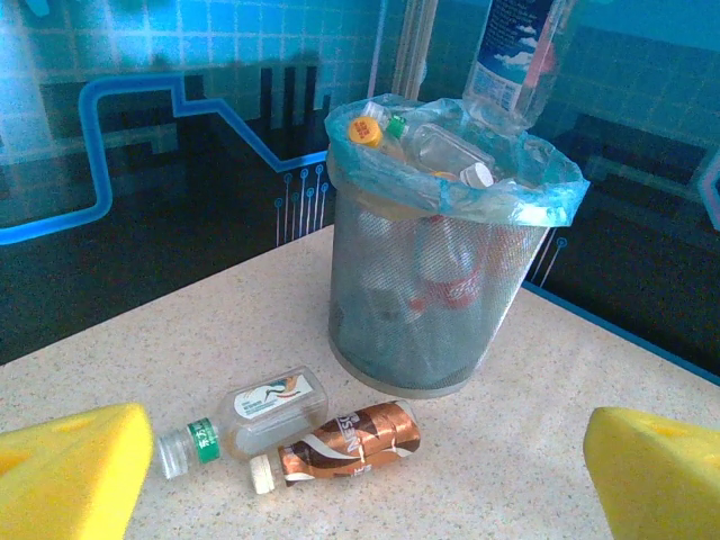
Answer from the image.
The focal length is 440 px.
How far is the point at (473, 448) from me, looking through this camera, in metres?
0.487
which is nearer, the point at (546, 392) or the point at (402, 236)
point at (402, 236)
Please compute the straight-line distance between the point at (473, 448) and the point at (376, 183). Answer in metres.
0.316
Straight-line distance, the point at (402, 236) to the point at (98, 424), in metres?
0.345
